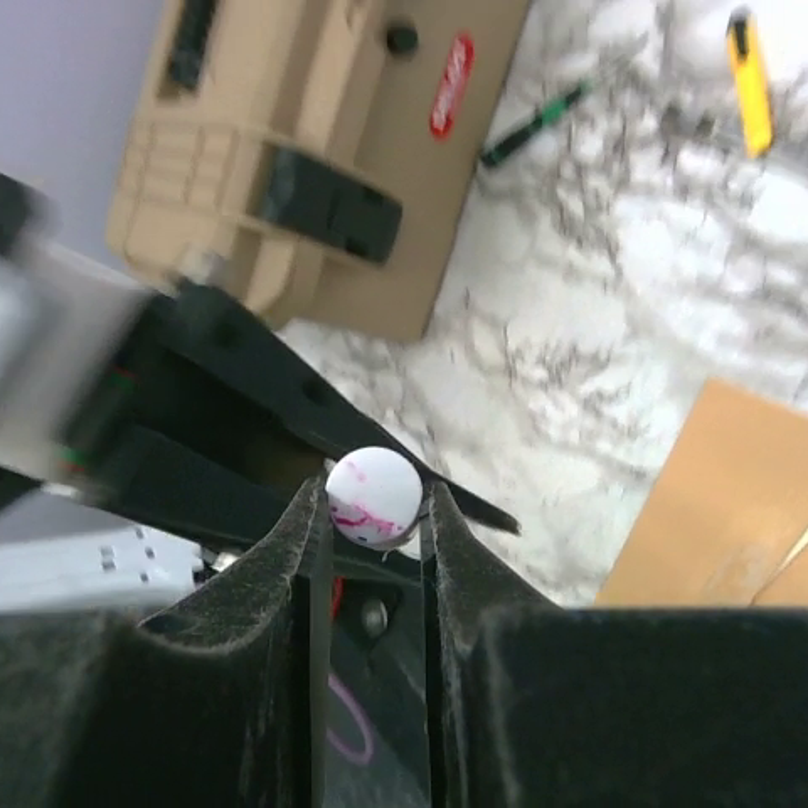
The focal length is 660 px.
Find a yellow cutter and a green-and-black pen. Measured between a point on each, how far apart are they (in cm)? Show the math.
Yellow cutter: at (746, 61), depth: about 41.4 cm
Green-and-black pen: at (534, 127), depth: about 52.5 cm
Offset across the image: about 11.5 cm
Depth offset = 52.5 - 41.4 = 11.1 cm
Distance = sqrt(offset across the image^2 + depth offset^2) = sqrt(11.5^2 + 11.1^2) = 16.0 cm
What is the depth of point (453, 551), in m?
0.10
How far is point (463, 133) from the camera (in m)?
0.54
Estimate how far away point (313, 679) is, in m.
0.11
